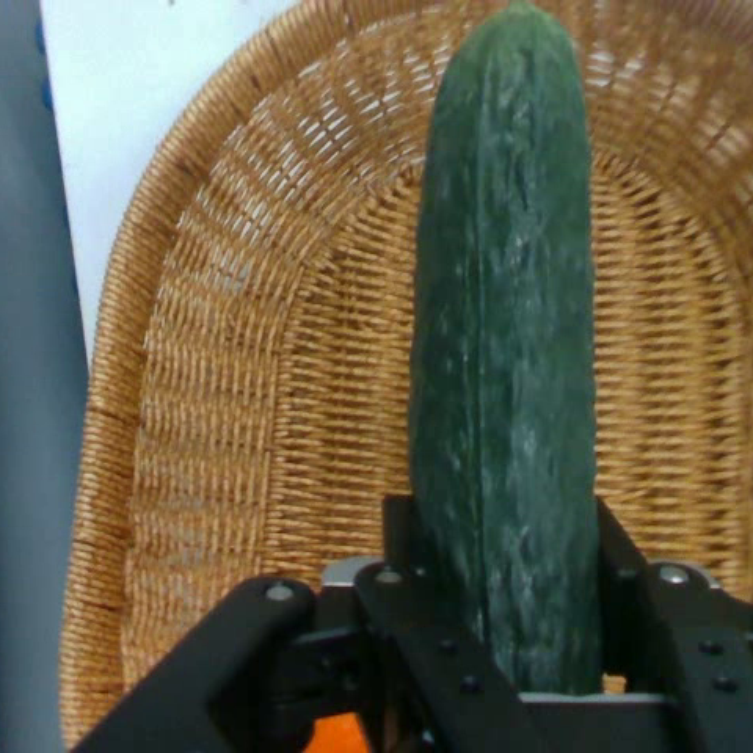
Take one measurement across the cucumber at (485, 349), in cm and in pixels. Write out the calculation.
Real size ≈ 2.9 cm
Edge pixels: (414, 351), (592, 347)
Size in pixels = √((592 − 414)² + (351 − 347)²) = 178 px
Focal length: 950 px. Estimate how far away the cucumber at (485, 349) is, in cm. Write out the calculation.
Distance = focal length × real size ÷ size in pixels = 950 × 2.9 ÷ 178 = 15.5 cm
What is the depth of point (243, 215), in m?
0.379
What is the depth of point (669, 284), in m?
0.345
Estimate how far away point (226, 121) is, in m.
0.351
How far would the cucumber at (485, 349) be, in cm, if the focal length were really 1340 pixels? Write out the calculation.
Distance = focal length × real size ÷ size in pixels = 1340 × 2.9 ÷ 178 = 21.8 cm
